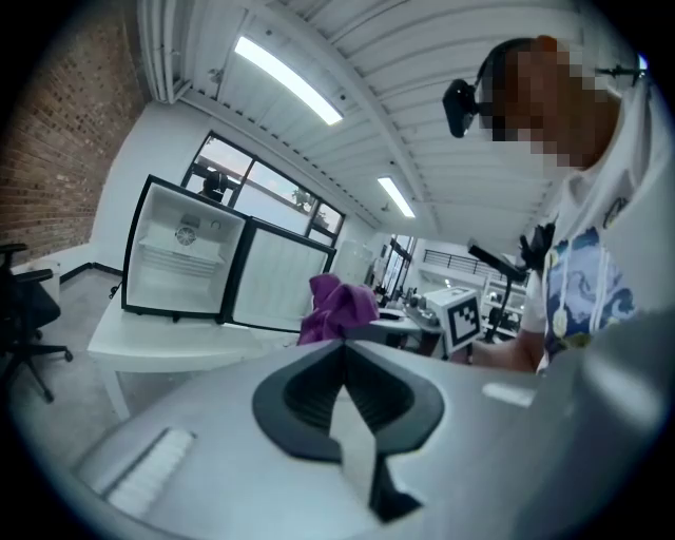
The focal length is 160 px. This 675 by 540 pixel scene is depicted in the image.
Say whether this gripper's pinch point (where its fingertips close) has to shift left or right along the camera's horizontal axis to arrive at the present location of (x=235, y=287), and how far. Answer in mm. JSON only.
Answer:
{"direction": "left", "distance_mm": 394}

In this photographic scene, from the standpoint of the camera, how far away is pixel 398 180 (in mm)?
2489

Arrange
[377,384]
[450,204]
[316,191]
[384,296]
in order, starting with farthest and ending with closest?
[384,296] → [316,191] → [450,204] → [377,384]

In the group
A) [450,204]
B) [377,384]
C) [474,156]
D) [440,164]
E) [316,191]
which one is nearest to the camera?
[377,384]

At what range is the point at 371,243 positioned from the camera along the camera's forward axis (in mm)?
4792

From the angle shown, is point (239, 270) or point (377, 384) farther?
point (239, 270)

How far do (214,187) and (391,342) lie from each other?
1229 mm

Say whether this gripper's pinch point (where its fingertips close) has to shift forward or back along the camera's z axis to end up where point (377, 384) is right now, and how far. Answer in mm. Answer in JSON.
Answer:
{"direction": "back", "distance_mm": 37}

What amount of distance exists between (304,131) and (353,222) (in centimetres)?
264.9

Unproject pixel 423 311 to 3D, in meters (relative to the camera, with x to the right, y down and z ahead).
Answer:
(0.112, 0.064, 0.198)

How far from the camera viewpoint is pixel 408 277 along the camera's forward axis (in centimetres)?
415.4

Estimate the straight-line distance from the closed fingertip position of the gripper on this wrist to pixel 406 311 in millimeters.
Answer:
146

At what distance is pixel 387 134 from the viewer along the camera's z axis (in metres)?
1.41

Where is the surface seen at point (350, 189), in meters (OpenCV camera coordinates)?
(0.219, -1.681, 3.363)

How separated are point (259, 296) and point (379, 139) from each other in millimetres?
2261

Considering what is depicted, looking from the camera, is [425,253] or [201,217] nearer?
[201,217]

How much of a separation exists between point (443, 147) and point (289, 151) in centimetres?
245.9

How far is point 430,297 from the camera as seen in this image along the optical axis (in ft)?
0.66

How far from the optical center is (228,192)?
7.324 ft

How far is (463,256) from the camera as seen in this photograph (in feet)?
10.99

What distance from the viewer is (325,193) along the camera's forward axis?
346.8 cm

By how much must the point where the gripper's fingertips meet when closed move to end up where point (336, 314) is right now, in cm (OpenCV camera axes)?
(-1.2, 0.1, 5.8)

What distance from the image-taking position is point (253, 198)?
2587 mm

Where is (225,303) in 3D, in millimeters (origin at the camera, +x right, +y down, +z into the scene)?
(-444, 149, 527)

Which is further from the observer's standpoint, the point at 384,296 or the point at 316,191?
the point at 384,296

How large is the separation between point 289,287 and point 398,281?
404.7 centimetres

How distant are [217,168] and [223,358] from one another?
295.6 cm
